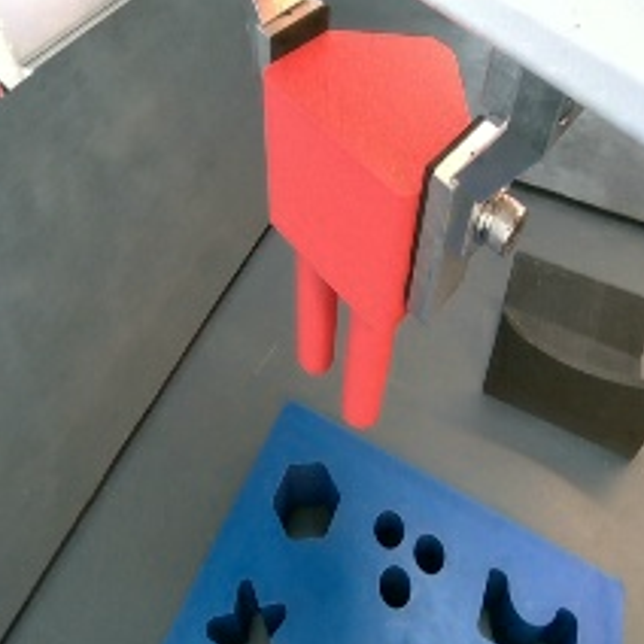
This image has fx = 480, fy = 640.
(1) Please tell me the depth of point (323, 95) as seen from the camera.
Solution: That's 127 mm.
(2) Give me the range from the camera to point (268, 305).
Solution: Approximately 466 mm.
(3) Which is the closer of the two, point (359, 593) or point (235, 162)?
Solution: Going with point (359, 593).
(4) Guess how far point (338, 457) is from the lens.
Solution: Roughly 324 mm from the viewpoint.
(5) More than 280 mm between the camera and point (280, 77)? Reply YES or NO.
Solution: NO.
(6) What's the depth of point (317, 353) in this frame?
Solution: I'd say 193 mm.
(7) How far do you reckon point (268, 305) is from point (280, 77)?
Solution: I'd say 340 mm.
